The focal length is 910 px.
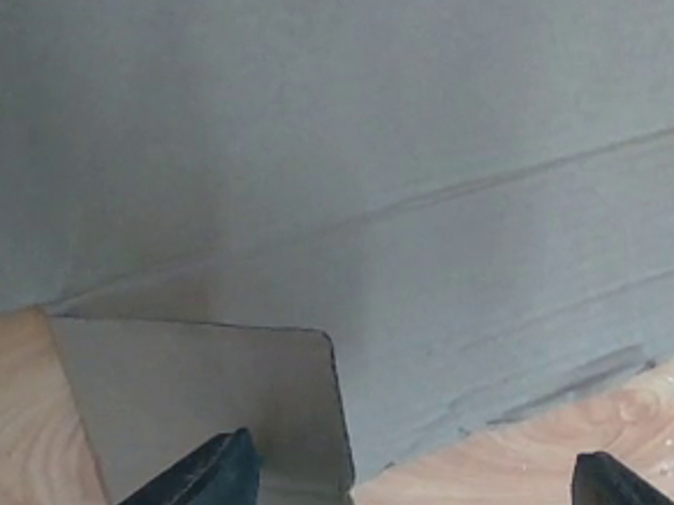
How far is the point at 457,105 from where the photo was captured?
0.610 ft

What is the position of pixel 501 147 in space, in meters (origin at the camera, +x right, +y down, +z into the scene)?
(0.035, -0.022, 0.192)

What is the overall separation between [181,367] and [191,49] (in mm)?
55

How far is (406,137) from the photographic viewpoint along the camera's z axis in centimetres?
18.3

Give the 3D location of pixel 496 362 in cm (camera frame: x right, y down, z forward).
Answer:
(3.7, 2.6, 20.7)

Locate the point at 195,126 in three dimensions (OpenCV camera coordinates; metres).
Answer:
(-0.025, -0.022, 0.167)

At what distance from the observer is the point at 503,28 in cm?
18.5

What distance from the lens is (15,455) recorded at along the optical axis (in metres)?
0.170

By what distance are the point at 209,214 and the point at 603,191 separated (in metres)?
0.091

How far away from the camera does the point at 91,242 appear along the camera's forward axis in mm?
165

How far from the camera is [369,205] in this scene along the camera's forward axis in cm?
18.4

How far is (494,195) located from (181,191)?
0.220 ft

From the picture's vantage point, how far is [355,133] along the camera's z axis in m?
0.179

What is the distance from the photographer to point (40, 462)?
172 millimetres

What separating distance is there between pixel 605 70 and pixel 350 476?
0.107 m

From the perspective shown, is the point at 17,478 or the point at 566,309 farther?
the point at 566,309

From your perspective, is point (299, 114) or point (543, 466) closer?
point (299, 114)

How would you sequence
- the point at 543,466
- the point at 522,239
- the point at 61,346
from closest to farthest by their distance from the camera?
the point at 61,346, the point at 522,239, the point at 543,466

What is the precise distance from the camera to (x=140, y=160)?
0.542 ft

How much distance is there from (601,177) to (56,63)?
117 millimetres

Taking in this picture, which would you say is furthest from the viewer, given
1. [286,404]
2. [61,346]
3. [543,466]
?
[543,466]

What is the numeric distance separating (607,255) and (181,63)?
10.8cm

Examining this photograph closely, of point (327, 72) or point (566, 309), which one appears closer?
point (327, 72)
